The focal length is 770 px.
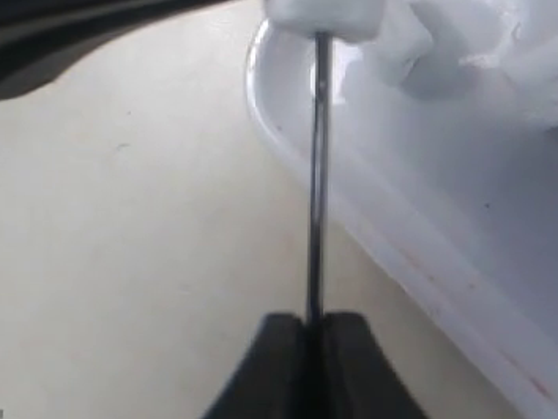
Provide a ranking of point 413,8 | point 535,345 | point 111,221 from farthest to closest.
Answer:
point 111,221 → point 413,8 → point 535,345

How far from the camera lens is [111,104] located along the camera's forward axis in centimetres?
30.0

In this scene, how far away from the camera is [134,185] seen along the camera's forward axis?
29.1 cm

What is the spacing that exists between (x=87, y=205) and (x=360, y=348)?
21.9 centimetres

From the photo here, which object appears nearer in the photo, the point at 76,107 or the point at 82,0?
the point at 82,0

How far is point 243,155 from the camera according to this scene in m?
0.263

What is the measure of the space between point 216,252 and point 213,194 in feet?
0.066

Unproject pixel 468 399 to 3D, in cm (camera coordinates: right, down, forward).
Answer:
(5.2, 5.2, 21.4)

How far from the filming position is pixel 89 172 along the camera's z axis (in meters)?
0.305

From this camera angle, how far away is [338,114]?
0.241 metres

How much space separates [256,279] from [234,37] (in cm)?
8.4

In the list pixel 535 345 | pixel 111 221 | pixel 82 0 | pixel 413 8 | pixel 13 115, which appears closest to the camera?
pixel 82 0

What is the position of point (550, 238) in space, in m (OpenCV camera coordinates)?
(0.072, 0.008, 0.203)

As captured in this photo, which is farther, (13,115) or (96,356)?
(13,115)

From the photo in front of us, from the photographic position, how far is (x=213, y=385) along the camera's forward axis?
0.869ft

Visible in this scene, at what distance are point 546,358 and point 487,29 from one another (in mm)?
91

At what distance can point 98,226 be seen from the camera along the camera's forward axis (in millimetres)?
301

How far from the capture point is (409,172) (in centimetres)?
22.6

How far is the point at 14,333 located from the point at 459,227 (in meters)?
0.195

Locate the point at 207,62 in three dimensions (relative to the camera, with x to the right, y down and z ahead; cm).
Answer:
(-2.5, -5.2, 27.4)

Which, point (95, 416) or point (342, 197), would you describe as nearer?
point (342, 197)

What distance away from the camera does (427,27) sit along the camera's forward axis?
22.5 centimetres

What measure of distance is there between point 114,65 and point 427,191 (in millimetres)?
141
